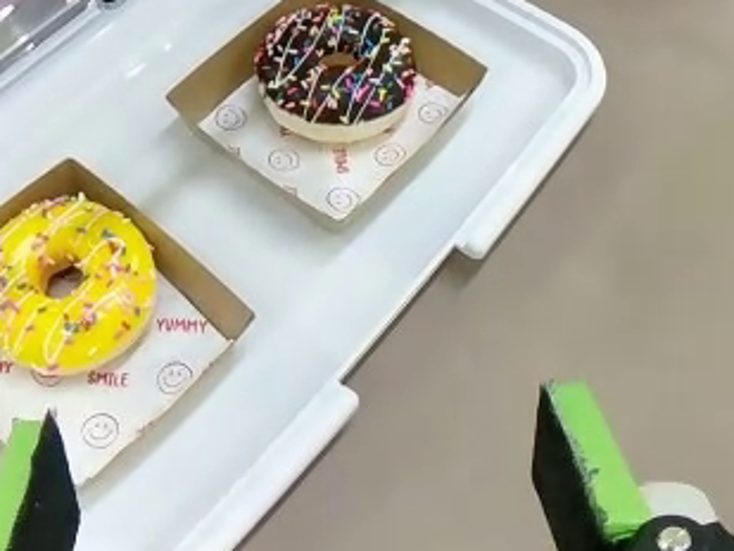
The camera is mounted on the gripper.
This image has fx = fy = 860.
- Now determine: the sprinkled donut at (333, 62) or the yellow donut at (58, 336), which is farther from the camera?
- the sprinkled donut
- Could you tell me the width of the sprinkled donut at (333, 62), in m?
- 0.090 m
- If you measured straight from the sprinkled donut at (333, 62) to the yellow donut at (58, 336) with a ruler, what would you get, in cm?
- 21.5 cm
